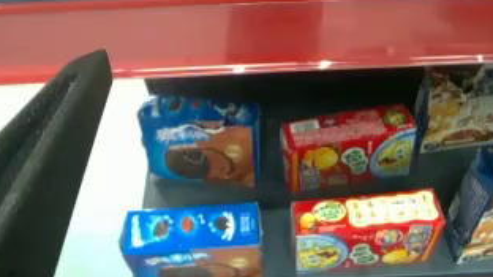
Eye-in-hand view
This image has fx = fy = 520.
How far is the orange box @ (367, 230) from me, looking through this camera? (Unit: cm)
49.8 cm
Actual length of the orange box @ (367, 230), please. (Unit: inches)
5.7 in
